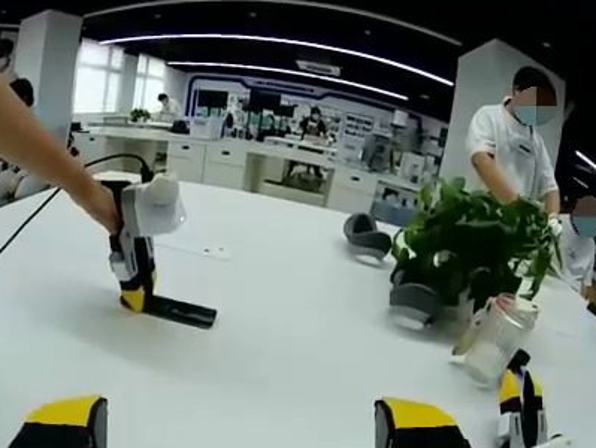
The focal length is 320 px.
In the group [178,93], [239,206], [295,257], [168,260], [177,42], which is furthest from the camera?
[178,93]

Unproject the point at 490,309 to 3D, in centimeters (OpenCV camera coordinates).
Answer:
(30.2, 11.7, 40.7)

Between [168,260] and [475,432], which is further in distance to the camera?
[168,260]

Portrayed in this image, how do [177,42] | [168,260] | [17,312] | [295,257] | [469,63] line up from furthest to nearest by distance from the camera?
[177,42], [469,63], [295,257], [168,260], [17,312]

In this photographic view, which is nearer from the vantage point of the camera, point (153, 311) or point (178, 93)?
point (153, 311)

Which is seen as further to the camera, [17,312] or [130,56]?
[130,56]

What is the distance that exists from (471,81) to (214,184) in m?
2.595

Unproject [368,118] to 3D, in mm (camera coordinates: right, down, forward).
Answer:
(1174, -1708, 4854)

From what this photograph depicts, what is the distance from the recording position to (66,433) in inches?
2.29

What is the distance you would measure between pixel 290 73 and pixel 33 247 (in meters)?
4.969

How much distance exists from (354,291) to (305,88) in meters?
4.768

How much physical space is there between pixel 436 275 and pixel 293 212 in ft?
2.086

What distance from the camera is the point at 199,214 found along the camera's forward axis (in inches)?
35.02

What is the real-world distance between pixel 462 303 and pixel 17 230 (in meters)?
0.969

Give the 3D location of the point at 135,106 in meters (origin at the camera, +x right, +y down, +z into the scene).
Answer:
(-2.701, -2.134, 4.694)

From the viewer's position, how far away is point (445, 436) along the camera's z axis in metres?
0.074

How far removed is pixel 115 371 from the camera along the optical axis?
0.973ft

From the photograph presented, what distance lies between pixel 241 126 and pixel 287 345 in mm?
4722

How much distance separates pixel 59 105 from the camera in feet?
9.318

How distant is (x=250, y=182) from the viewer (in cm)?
303.2

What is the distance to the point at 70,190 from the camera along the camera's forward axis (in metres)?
0.302

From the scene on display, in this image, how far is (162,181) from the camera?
0.339 m

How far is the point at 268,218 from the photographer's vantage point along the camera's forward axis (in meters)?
0.976
